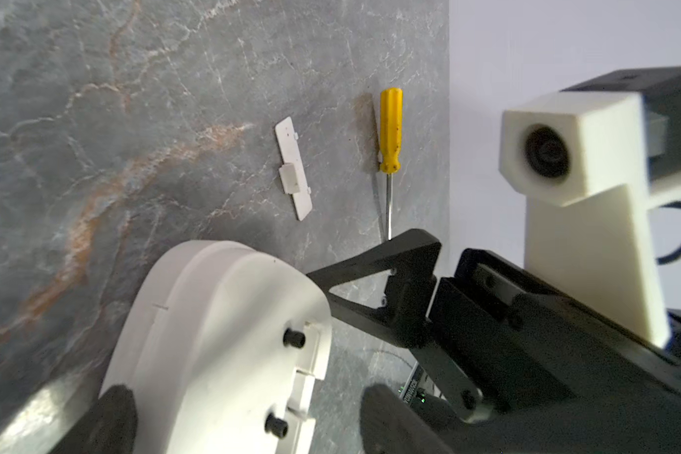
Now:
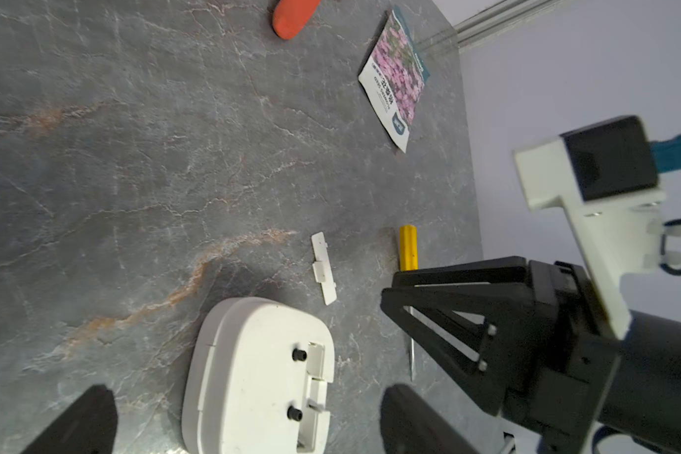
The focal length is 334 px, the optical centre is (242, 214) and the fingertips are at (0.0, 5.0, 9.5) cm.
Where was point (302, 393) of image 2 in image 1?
[286, 393]
